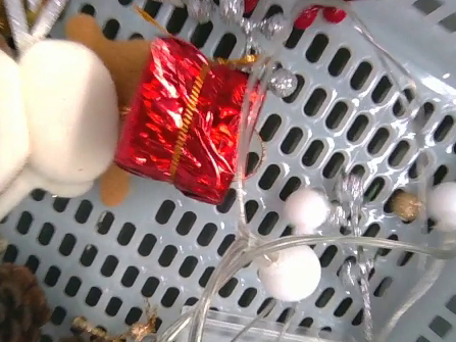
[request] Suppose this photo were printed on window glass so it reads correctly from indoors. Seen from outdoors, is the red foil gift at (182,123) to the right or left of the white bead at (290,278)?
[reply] right
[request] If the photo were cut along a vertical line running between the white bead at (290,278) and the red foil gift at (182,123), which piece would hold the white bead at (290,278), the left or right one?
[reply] right
